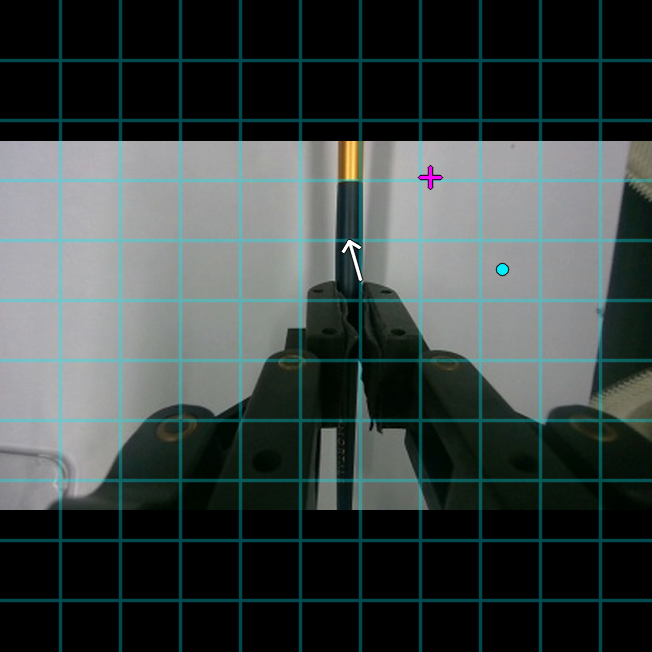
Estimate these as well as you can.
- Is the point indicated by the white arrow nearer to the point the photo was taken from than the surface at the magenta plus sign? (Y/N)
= Y
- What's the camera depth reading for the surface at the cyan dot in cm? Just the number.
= 12.9
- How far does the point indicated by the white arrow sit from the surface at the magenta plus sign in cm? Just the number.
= 5.2
